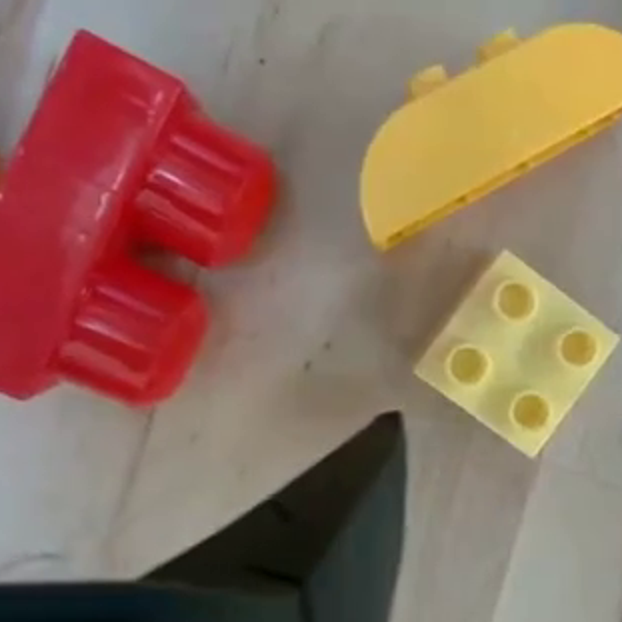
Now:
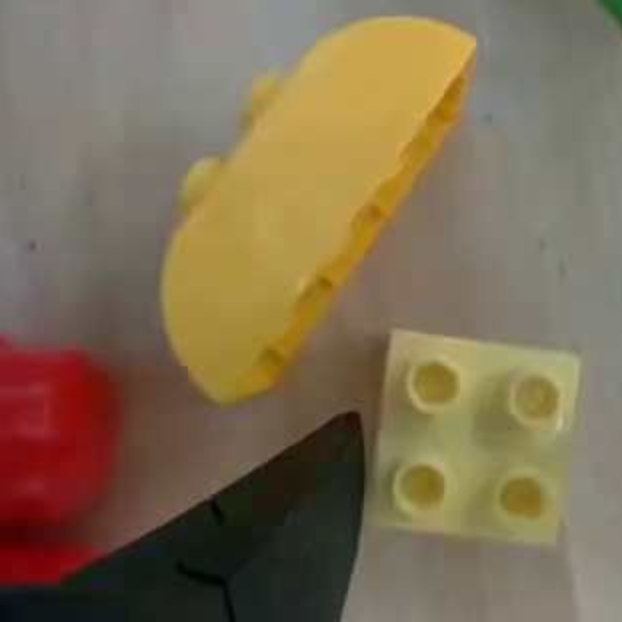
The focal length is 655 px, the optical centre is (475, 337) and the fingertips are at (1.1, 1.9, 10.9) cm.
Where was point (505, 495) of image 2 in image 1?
[519, 403]
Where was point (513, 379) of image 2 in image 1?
[568, 327]
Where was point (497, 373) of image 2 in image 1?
[560, 317]
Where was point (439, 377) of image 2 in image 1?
[520, 297]
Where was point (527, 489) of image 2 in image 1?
[534, 407]
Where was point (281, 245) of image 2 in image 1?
[463, 155]
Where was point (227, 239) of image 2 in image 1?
[426, 135]
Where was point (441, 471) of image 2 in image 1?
[486, 362]
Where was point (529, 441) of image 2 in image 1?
[555, 374]
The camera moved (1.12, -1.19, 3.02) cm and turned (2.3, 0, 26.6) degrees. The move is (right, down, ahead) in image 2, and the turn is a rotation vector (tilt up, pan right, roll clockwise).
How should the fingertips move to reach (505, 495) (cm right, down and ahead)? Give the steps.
Same point in image 1: (519, 403)
Lens distortion: small
Corrected for the turn = (519, 403) rotated by (-2.3, 0, -26.6) degrees = (550, 402)
Shift in y = 402 - 495 = -93 px
Pixels from centre = 402 - 337 = 65 px
Depth = (focal length * move down - pixels from centre * move ahead) / shift = (655 * (-1.19) - 65 * 3.02) / (-93) = (-779.45 - 196.3) / (-93) = -975.75 / (-93) = 10.5 cm
Right of the camera = (x - centre x) * depth / focal length = (505 - 475) * 10.5 / 655 = 0.5 cm
Down from the camera = (y - centre y) * depth / focal length = (495 - 337) * 10.5 / 655 = 2.5 cm
Offset = (right, down, depth) - fingertips = (0.5, 2.5, 10.5) - (1.1, 1.9, 10.9) = (-0.6, 0.6, -0.4) cm
If I closed now, would that point be between the fingertips? yes
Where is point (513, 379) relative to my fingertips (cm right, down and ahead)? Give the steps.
Same point in image 1: (568, 327)
Lens distortion: small
Corrected for the turn = (568, 327) rotated by (-2.3, 0, -26.6) degrees = (560, 312)
Shift in y = 312 - 379 = -67 px
Pixels from centre = 312 - 337 = -25 px
Depth = (focal length * move down - pixels from centre * move ahead) / shift = (655 * (-1.19) - (-25) * 3.02) / (-67) = (-779.45 - (-75.5)) / (-67) = -703.95 / (-67) = 10.5 cm
Right of the camera = (x - centre x) * depth / focal length = (513 - 475) * 10.5 / 655 = 0.6 cm
Down from the camera = (y - centre y) * depth / focal length = (379 - 337) * 10.5 / 655 = 0.7 cm
Offset = (right, down, depth) - fingertips = (0.6, 0.7, 10.5) - (1.1, 1.9, 10.9) = (-0.5, -1.2, -0.4) cm
If I closed now, would that point be between the fingertips? maybe
